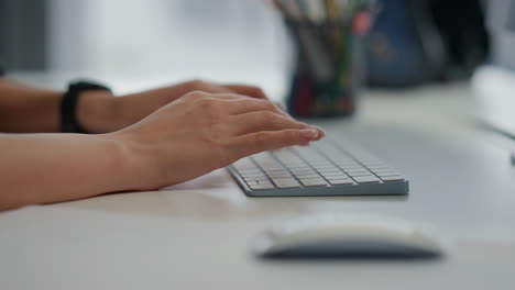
- distance camera to the black wristwatch at (73, 104) (cm): 93.1
- closer to viewer the pencil cup at (325, 67) vs the white computer mouse at (349, 237): white computer mouse
- the pencil cup at (325, 67) distance from the black wristwatch at (73, 104) (cm): 29.5
- depth reading for the surface at (141, 148) (cm): 73.2
- viewer distance to the surface at (112, 222) (cm): 66.4
- measured distance the white computer mouse at (349, 237) to the surface at (398, 88) (cm): 82.5
- viewer distance to the surface at (10, 190) (cm): 68.0
- point-to-point distance the surface at (112, 222)–the surface at (141, 148) (cm): 8.4
